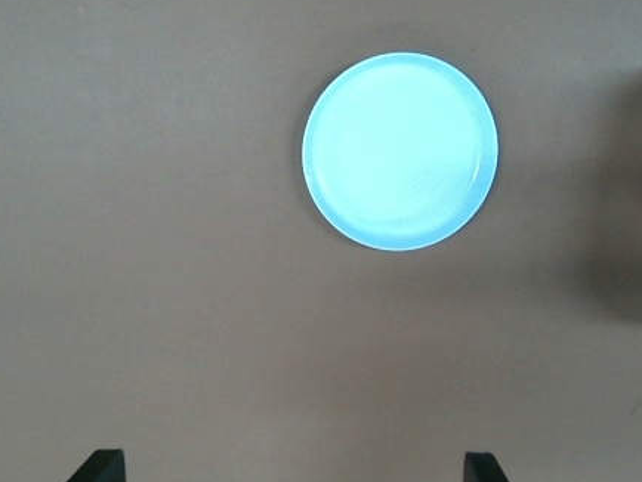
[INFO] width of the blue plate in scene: 185 millimetres
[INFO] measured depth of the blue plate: 559 millimetres
